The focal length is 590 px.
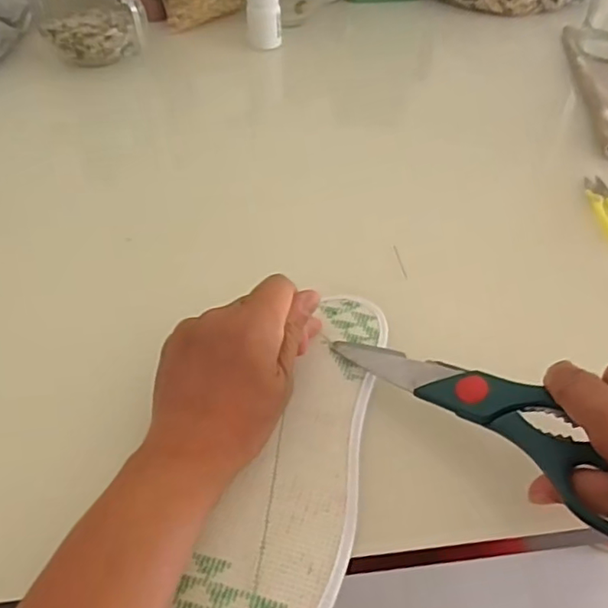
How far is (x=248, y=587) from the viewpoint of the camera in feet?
0.832

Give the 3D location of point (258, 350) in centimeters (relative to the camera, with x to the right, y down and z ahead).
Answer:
(-2.2, 2.3, 28.1)

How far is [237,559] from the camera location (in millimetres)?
263

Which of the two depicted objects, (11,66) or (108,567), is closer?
(108,567)

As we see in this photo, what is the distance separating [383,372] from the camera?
1.083 ft

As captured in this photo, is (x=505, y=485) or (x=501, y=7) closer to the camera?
(x=505, y=485)

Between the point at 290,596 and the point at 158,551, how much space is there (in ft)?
0.210

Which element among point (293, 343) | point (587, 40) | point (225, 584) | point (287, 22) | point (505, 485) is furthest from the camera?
point (287, 22)

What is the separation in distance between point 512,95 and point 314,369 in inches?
24.58

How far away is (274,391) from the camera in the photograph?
28.5 centimetres

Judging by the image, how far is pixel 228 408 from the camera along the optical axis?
0.269 meters

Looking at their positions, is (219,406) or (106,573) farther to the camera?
(219,406)

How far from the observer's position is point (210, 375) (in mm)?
278

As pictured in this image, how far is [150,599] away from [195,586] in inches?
1.49

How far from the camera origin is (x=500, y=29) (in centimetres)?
77.1

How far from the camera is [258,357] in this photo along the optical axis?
0.280 m

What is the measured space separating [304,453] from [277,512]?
0.114 feet

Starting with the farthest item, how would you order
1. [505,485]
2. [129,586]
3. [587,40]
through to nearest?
[587,40], [505,485], [129,586]

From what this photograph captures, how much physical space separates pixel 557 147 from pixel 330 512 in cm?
68.4

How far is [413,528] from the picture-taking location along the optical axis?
11.50 inches

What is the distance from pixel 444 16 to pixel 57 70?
19.57 inches

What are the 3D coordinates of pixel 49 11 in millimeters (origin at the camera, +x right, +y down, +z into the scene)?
(-278, -319, 669)

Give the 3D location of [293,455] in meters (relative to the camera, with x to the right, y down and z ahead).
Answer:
(-0.005, 0.079, 0.301)
